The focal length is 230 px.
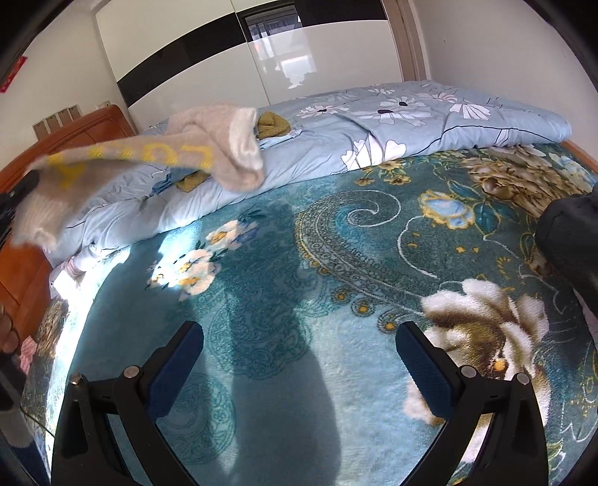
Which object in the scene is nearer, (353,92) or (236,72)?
(353,92)

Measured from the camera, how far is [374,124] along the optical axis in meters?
0.39

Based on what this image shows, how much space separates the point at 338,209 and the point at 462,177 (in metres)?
0.22

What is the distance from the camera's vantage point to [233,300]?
0.26 m

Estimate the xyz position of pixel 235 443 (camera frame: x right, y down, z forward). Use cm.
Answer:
(-5.2, 15.4, 13.9)

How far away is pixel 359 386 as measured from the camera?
15.2 centimetres

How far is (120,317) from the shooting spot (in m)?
0.31

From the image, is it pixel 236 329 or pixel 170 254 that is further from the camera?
pixel 170 254

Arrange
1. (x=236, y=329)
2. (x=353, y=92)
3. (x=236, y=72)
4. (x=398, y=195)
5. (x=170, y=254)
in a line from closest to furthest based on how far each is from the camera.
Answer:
(x=236, y=329) < (x=398, y=195) < (x=170, y=254) < (x=353, y=92) < (x=236, y=72)

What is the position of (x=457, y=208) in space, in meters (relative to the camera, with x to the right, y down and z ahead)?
(0.209, -0.064, 0.243)

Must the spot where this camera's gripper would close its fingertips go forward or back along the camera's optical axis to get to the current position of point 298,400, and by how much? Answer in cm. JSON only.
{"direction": "forward", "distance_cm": 2.8}

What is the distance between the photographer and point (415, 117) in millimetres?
371

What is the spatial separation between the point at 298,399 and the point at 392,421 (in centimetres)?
7.6

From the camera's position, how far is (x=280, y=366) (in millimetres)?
184

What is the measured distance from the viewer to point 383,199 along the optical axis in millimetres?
299

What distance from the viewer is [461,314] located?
0.16 metres

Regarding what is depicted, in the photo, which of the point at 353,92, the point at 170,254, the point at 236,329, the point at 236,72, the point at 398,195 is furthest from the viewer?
the point at 236,72

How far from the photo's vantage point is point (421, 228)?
24.2 centimetres

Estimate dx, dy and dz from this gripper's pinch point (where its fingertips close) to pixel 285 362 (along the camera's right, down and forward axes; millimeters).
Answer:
(-12, 55, 56)

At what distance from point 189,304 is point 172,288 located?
0.06m

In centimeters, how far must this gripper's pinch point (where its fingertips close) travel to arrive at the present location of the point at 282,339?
8.5

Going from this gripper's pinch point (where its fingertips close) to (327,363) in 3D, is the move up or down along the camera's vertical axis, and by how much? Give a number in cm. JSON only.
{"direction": "down", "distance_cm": 5.0}

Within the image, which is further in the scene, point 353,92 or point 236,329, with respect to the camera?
point 353,92

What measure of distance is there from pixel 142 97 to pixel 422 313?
2039 mm

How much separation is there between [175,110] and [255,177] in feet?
5.06

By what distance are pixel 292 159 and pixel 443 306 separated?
34.4cm

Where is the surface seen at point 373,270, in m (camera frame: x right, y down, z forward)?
(0.077, 0.014, 0.225)
